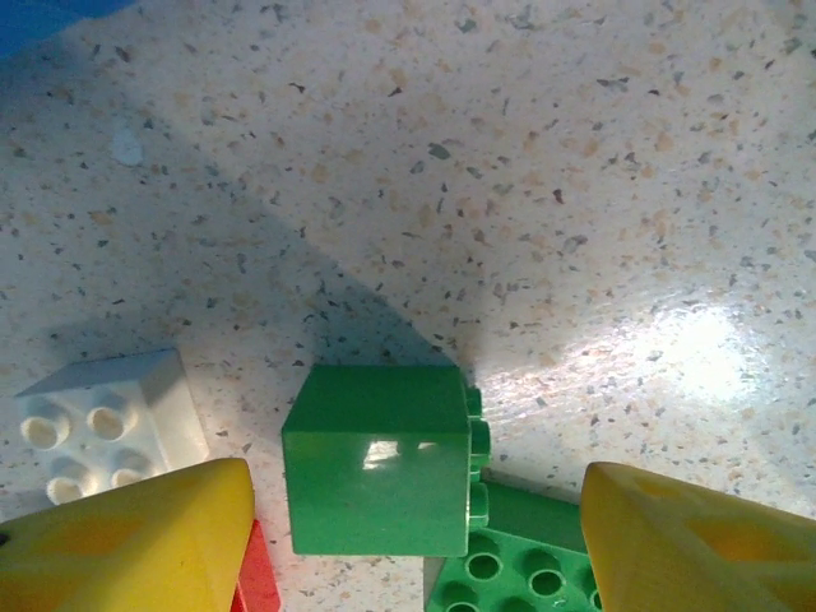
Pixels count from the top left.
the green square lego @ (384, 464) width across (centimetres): 4
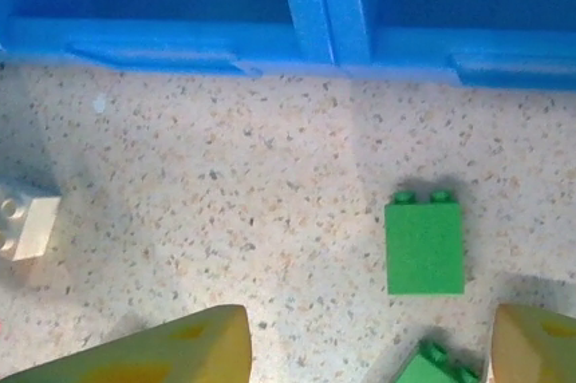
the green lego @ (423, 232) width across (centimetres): 3
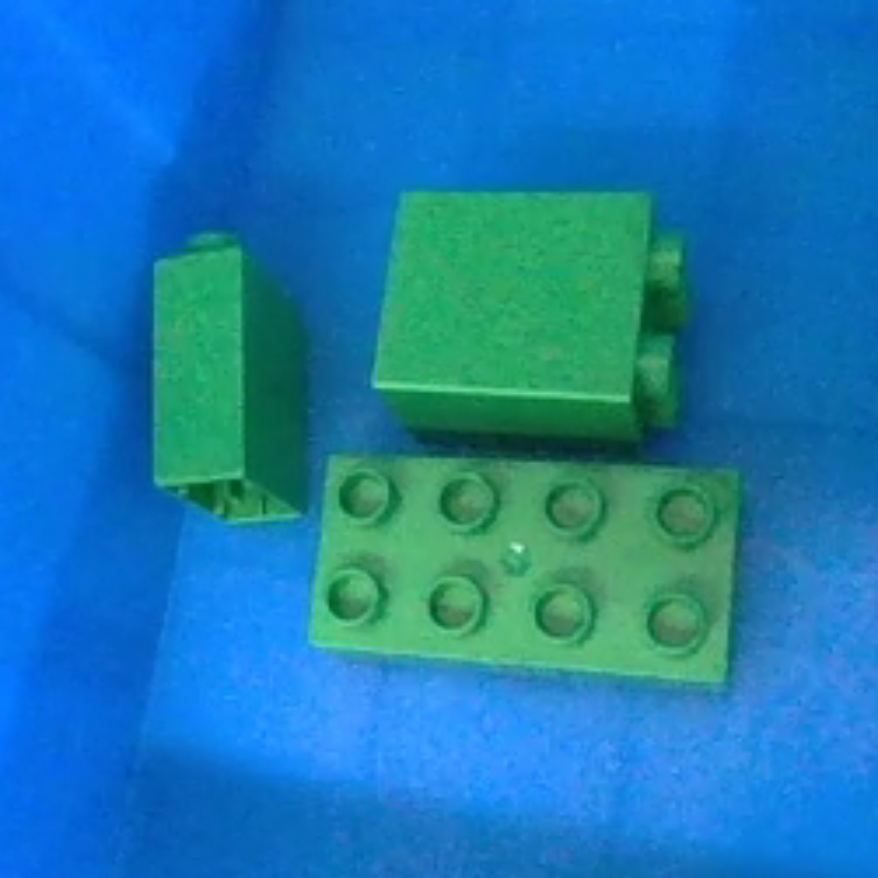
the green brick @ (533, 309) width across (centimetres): 5
